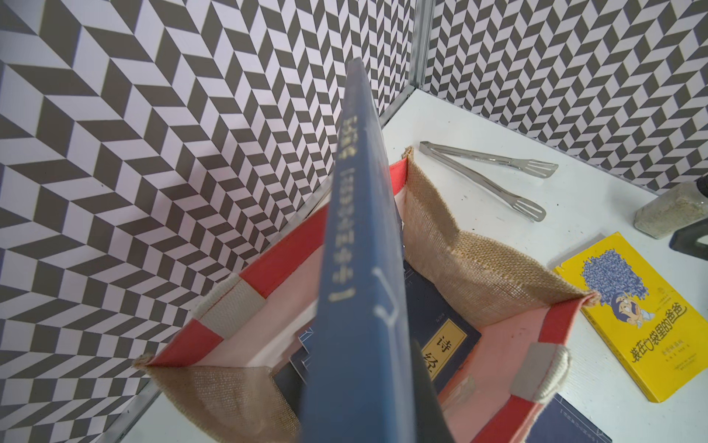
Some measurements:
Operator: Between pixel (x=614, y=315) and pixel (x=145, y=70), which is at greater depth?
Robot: pixel (x=614, y=315)
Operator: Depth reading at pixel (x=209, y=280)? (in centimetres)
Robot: 38.3
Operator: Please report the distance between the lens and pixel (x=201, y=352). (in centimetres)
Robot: 19.5
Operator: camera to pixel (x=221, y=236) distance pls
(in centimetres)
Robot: 36.2
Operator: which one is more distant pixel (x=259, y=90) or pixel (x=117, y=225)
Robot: pixel (x=259, y=90)
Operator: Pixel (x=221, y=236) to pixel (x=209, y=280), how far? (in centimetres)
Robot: 7.5
